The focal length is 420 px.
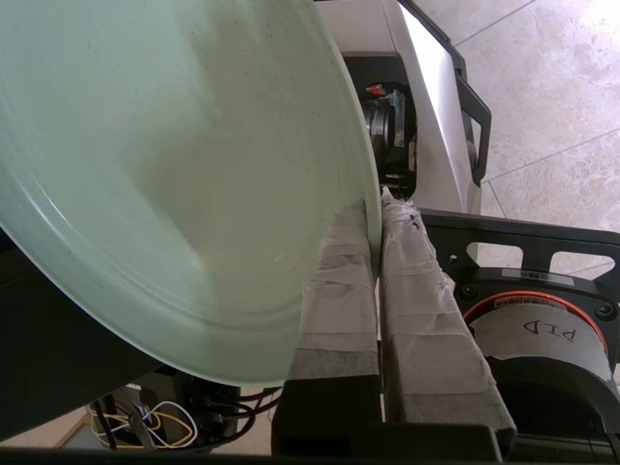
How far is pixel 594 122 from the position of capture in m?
0.894

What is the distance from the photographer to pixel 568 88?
2.899 feet

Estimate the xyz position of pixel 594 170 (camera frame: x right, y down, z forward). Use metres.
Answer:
(0.667, -0.145, 0.942)

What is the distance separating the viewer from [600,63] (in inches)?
33.01

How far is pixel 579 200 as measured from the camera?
98.8 centimetres

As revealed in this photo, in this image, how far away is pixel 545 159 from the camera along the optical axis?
974mm

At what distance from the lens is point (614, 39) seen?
0.809 m

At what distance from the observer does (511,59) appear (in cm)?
90.0

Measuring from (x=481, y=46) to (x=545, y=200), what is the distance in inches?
16.03

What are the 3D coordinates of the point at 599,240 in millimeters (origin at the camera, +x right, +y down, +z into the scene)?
(183, 5, 253)

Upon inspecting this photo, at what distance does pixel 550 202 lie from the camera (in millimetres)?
1017

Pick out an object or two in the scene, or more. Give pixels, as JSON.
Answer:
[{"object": "plate", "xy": [134, 174]}]
